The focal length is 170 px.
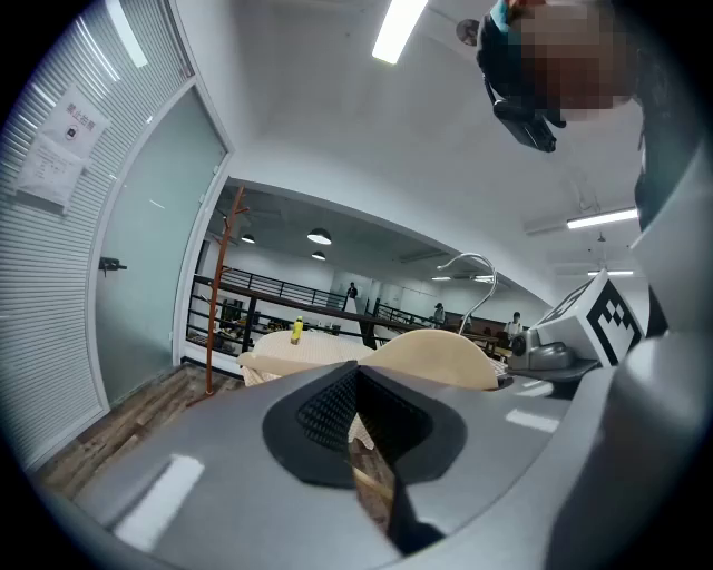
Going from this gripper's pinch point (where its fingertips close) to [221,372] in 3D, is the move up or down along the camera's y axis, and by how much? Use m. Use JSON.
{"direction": "down", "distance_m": 0.981}

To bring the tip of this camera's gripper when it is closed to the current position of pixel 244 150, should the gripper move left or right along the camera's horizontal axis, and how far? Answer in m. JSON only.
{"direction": "left", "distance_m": 1.418}

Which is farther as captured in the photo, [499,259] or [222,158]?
[499,259]

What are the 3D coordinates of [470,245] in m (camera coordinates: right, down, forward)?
(1.887, -0.609, 2.447)

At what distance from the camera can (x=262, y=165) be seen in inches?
65.62

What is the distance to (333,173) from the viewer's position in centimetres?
189.5

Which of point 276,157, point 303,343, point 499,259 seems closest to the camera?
point 303,343

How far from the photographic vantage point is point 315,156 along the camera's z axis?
6.026ft

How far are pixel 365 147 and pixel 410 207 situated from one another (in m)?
1.070

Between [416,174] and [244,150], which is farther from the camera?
[416,174]

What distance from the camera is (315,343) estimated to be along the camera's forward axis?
1.329m

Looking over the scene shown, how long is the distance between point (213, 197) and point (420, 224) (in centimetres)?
258.5

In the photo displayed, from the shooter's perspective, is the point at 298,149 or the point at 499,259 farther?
the point at 499,259

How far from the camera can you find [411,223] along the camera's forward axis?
7.045 feet

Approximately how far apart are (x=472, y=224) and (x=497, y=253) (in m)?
0.848

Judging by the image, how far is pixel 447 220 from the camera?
2.318m

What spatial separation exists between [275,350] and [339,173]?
2079 millimetres

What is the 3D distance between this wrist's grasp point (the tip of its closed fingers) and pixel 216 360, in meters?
2.427

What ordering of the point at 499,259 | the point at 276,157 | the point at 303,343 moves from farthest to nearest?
the point at 499,259, the point at 276,157, the point at 303,343

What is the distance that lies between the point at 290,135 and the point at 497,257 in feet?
13.089

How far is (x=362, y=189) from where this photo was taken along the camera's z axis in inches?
78.12

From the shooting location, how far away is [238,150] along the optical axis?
1461mm

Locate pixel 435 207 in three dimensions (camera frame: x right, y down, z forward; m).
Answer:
(1.169, -1.117, 2.262)

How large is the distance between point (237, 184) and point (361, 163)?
1.640m

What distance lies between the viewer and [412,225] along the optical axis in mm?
2149

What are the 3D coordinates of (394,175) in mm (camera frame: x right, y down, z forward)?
(534, -1501, 2097)

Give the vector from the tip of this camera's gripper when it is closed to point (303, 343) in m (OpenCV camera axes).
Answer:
(-0.436, 0.442, 1.165)
